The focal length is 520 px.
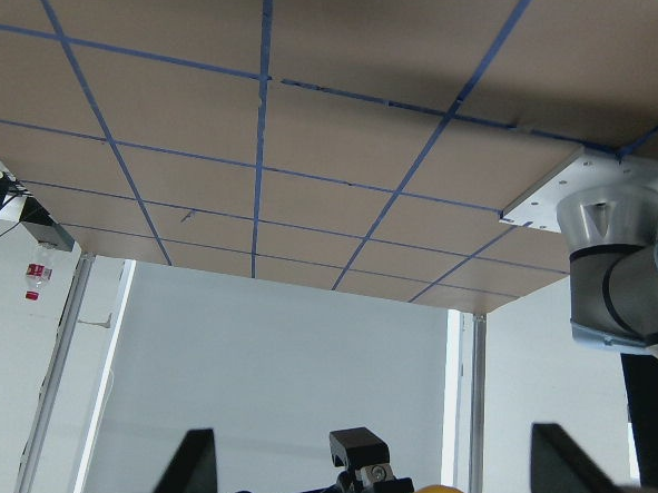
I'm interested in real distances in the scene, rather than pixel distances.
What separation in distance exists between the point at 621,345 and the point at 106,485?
7.529ft

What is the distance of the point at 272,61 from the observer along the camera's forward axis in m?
0.61

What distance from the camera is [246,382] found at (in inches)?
97.24

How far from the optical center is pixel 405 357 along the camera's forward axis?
2.58 m

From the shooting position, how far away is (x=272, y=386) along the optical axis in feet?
8.12

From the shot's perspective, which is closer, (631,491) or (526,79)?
(631,491)

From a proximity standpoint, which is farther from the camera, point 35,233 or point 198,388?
point 198,388

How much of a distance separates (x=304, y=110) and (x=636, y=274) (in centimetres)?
47.6

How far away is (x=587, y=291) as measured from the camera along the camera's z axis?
29.09 inches

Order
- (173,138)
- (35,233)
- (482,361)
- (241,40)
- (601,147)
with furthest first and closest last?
(482,361), (35,233), (173,138), (601,147), (241,40)

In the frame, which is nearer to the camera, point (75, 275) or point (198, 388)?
point (75, 275)

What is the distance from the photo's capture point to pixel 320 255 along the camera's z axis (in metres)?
1.25

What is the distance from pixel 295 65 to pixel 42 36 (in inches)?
11.88

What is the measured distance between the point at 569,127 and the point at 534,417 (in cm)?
224.7

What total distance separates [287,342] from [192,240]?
137.3cm

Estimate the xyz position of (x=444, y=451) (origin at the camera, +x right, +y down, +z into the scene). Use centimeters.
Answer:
(55.4, 98.0, 246.4)

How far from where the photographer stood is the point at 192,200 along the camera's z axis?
1033 mm

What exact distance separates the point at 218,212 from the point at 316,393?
1.62 meters

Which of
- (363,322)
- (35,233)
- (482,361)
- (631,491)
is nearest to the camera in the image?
(631,491)

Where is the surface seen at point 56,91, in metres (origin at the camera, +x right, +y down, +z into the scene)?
(-0.379, -0.215, 0.723)

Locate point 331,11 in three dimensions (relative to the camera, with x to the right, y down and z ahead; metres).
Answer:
(0.002, -0.238, 0.527)

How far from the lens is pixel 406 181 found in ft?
2.80

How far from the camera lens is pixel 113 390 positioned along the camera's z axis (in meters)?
2.40
